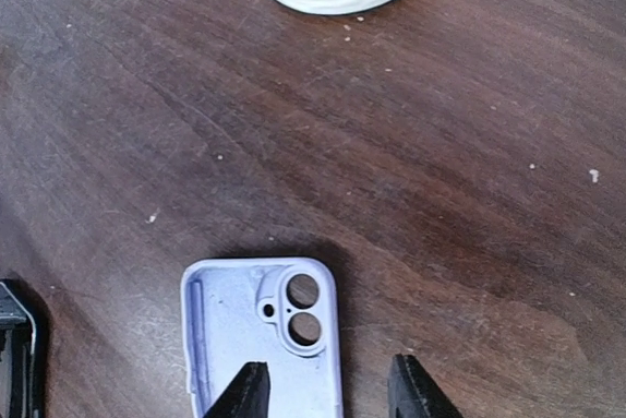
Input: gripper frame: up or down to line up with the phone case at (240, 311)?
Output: Down
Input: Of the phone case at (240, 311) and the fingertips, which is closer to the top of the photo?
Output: The phone case at (240, 311)
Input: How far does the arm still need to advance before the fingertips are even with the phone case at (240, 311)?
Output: Roughly 63mm
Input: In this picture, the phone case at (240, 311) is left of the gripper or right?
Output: Left
